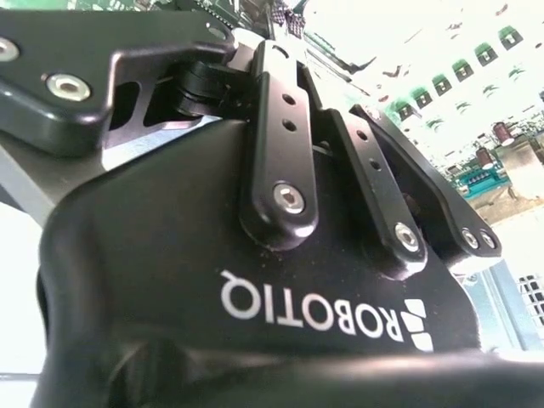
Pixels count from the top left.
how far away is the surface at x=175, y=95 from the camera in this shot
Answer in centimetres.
11.6 centimeters.

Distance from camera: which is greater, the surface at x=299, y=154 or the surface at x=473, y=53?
The surface at x=473, y=53.

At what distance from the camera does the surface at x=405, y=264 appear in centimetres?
7.9 centimeters.

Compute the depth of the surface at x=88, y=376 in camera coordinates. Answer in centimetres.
4.9 centimeters.

